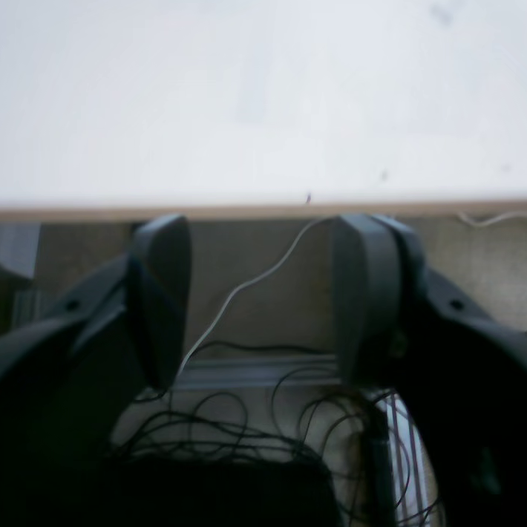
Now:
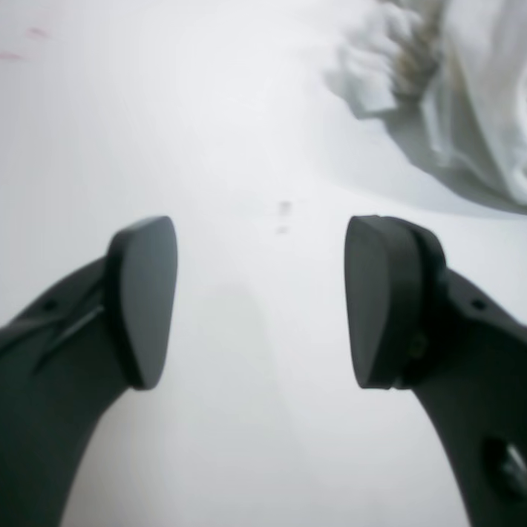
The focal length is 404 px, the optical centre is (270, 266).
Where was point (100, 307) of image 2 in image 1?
on the gripper
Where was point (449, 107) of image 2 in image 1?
out of view
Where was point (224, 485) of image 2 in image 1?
[232, 100]
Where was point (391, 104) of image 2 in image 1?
out of view
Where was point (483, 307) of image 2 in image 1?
on the gripper
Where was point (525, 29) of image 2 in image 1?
out of view
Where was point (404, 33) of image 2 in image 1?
out of view
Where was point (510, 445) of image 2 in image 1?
on the gripper
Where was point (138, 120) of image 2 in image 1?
out of view
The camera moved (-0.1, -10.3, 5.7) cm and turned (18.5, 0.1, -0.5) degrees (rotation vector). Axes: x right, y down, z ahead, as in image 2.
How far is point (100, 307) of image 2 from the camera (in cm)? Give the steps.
In image 1: it moves with the camera, so can't triangulate
Depth ≈ 8.3 cm
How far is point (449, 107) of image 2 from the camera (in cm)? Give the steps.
In image 1: out of view, so can't triangulate
Depth ≈ 22.6 cm
